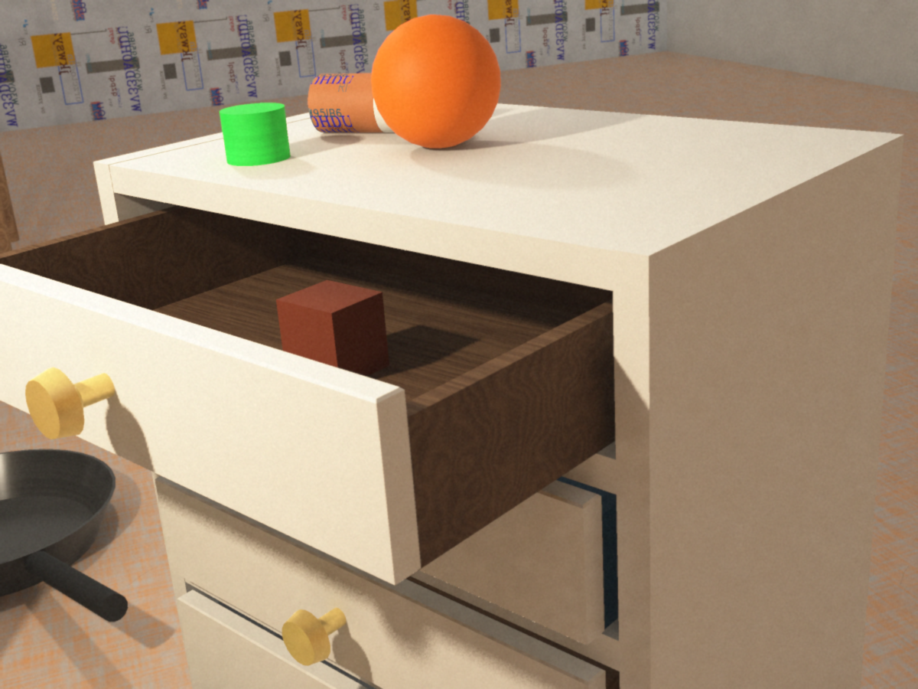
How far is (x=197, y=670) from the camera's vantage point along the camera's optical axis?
0.696m

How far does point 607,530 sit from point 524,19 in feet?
12.104

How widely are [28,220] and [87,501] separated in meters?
1.363

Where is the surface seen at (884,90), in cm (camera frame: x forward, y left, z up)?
(307.5, -117.6, 70.1)

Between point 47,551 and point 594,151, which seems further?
point 47,551

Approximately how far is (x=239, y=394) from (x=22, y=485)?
88.8 cm

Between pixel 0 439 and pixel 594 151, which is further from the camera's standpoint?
pixel 0 439

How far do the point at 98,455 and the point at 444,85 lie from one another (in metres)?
0.855

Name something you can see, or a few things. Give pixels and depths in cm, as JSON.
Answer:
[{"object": "cylinder", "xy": [255, 134], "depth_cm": 56.6}, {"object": "block", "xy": [336, 326], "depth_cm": 48.7}]

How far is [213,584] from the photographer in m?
0.646

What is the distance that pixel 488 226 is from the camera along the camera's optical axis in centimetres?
43.3

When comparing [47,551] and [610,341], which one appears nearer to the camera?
[610,341]

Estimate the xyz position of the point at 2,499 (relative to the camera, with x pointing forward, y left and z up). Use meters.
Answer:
(1.161, 0.476, -0.162)

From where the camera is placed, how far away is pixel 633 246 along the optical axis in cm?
39.4

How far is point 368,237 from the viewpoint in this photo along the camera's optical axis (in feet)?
1.567

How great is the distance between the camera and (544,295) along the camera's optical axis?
576mm

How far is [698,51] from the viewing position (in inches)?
156.45

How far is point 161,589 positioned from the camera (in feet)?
3.250
